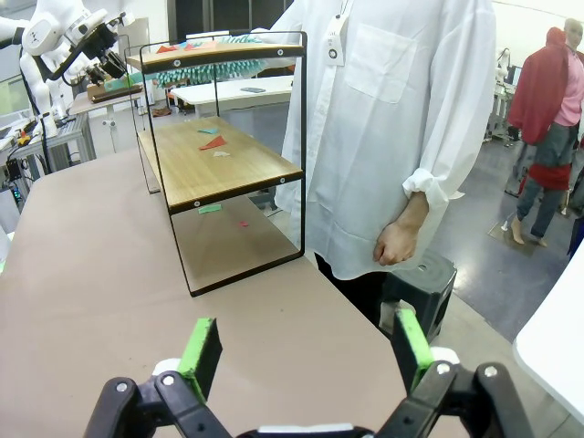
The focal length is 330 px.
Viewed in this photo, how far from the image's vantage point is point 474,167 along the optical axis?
3.00 meters

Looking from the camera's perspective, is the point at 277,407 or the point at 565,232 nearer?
the point at 277,407

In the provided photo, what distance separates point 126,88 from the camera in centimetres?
211.5

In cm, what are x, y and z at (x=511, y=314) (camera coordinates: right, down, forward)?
(115.3, 45.5, 142.6)

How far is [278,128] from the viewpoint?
3823 mm

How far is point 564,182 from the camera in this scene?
5.197ft

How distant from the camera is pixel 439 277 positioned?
1.16 meters

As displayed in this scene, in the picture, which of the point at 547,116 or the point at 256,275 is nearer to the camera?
the point at 256,275

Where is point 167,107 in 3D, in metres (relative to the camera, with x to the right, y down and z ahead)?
(-2.267, -2.181, 5.369)

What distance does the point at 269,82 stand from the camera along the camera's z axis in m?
2.16

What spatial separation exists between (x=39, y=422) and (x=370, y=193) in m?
0.66

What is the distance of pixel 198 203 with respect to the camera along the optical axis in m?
0.42

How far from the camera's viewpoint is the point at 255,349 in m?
0.41

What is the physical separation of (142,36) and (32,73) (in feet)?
14.71

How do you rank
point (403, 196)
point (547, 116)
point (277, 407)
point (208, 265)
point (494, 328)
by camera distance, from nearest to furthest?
point (277, 407), point (208, 265), point (403, 196), point (494, 328), point (547, 116)

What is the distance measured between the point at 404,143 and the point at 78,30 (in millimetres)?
744

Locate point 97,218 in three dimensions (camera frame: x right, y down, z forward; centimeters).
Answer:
(-46.0, -2.2, 67.9)

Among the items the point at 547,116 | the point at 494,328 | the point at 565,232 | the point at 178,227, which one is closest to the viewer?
the point at 178,227

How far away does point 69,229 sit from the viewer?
2.105ft

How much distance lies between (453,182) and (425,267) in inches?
30.47

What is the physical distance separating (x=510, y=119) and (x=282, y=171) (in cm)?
188.0

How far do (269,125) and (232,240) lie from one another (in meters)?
3.56

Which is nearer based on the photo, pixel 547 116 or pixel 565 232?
pixel 547 116
